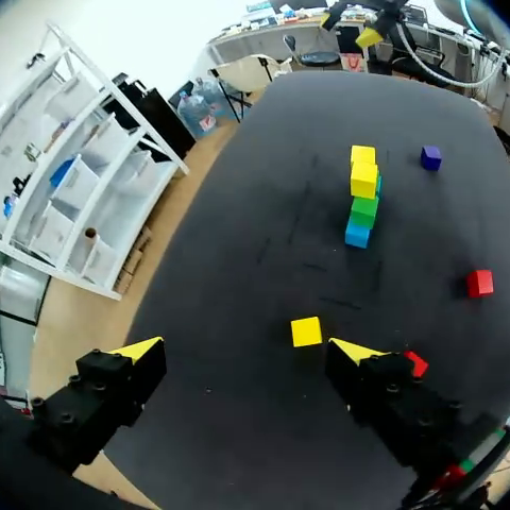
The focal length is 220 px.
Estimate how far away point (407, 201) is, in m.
0.263
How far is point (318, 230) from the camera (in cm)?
30.5
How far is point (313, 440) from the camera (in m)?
0.197
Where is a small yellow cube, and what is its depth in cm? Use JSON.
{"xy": [305, 328], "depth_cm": 23.5}
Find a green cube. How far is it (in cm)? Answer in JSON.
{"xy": [364, 207], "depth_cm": 22.9}
